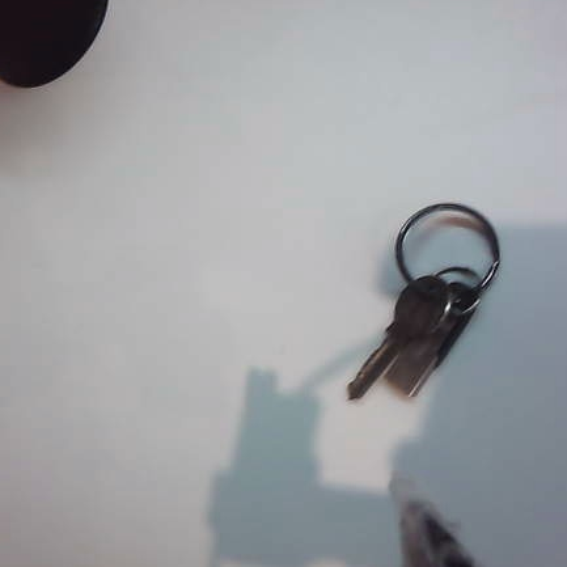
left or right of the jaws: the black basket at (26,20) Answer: left
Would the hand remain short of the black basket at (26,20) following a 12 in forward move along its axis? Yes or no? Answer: no
